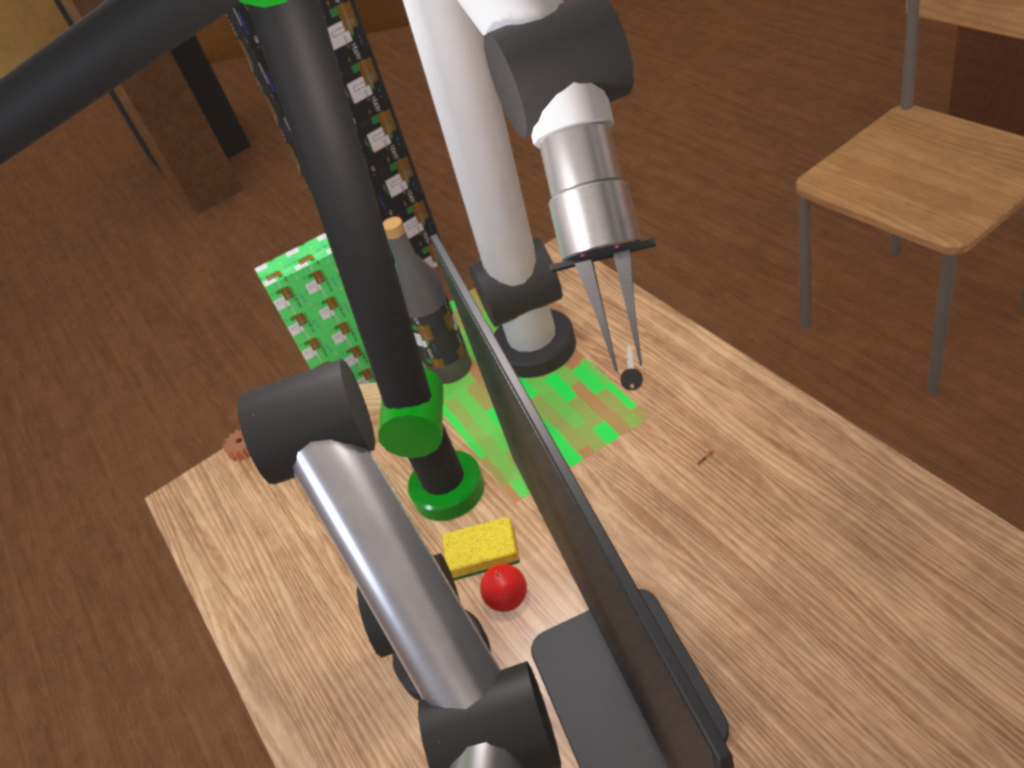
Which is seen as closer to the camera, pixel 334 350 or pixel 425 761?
pixel 425 761

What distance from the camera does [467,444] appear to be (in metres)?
1.382

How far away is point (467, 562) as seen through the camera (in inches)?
47.10

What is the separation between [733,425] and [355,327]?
0.604 m

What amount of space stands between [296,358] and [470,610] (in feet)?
6.046

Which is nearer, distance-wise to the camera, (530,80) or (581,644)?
(530,80)

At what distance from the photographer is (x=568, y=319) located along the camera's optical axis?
1.475m

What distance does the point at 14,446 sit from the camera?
2.897m

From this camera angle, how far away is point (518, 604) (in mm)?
1138

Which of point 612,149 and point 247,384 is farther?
point 247,384

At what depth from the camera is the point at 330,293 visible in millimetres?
1376

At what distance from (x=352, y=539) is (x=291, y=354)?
7.171ft

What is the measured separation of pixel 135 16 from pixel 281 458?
42.0 cm

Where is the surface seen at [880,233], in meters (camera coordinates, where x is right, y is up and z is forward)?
(1.074, 0.439, 2.618)

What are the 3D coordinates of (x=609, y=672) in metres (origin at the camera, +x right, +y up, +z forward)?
(0.115, -0.340, 1.060)

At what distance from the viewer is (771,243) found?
2702 mm

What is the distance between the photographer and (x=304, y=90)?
2.766ft
